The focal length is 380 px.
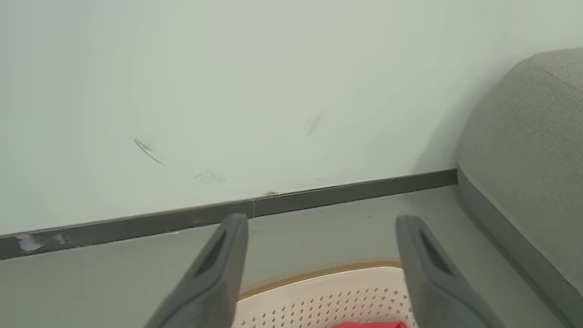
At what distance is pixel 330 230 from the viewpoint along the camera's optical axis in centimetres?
66.8

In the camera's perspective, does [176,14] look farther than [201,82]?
No

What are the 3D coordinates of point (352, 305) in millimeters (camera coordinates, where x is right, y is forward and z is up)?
(78, 473, -183)

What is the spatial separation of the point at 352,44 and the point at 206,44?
0.651ft

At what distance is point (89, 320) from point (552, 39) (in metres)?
0.850

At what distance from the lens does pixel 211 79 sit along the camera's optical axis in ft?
1.683

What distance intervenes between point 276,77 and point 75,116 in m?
0.261

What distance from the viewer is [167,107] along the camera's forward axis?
52.2cm

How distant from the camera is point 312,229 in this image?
2.192 ft

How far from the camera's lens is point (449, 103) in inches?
25.61

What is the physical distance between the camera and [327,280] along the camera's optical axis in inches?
17.20

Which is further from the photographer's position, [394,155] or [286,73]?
[394,155]

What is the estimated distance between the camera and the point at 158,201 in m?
0.614

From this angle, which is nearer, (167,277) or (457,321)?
(457,321)

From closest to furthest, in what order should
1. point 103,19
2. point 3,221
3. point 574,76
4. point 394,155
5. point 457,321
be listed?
point 457,321, point 103,19, point 574,76, point 3,221, point 394,155

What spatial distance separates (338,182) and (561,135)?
1.199ft

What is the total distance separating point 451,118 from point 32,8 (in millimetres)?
628

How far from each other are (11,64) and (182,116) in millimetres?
194

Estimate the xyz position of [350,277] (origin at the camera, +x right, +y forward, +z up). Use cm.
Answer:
(7.1, 44.4, -13.8)

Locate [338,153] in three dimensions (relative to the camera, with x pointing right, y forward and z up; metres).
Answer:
(0.082, 0.656, 0.016)

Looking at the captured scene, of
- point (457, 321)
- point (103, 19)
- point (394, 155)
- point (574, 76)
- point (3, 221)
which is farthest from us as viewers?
point (394, 155)

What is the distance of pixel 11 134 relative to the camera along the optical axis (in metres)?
0.488

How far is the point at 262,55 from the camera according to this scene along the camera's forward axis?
1.671 ft
